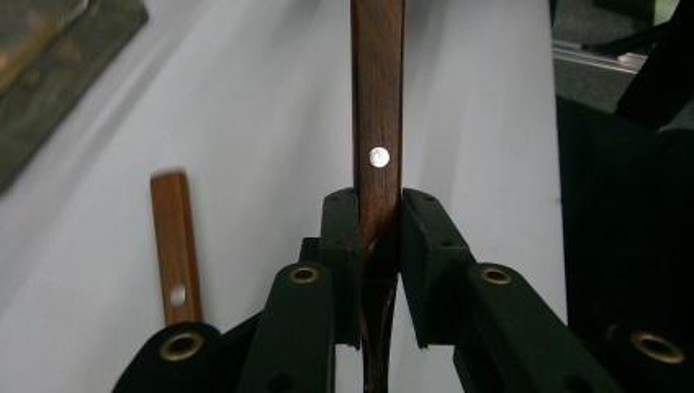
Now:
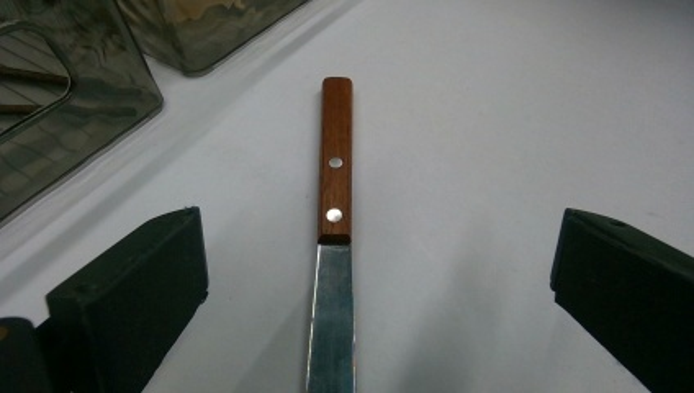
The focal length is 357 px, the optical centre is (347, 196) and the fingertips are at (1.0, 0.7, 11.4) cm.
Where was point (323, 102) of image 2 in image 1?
[153, 210]
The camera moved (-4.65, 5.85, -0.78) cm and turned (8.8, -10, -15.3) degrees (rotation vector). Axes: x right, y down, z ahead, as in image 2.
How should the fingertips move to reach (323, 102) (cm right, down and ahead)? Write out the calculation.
Same point in image 1: (153, 210)
Lens distortion: small
With the camera's turn undone = (153, 210) rotated by (-8.8, 10, 15.3) degrees = (222, 221)
Shift in y = 221 − 102 = 119 px
Pixels from centre = 221 − 196 = 25 px
Depth = (focal length × move down − pixels from centre × move ahead) ÷ shift = (357 × 5.85 − 25 × (-0.78)) ÷ 119 = (2088.45 − (-19.5)) ÷ 119 = 2107.95 ÷ 119 = 17.7 cm
Right of the camera = (x − centre x) × depth ÷ focal length = (323 − 347) × 17.7 ÷ 357 = -1.2 cm
Down from the camera = (y − centre y) × depth ÷ focal length = (102 − 196) × 17.7 ÷ 357 = -4.7 cm
From the fingertips = (right, down, depth) − fingertips = (-1.2, -4.7, 17.7) − (1.0, 0.7, 11.4) = (-2.2, -5.4, 6.3) cm
Between the fingers? no
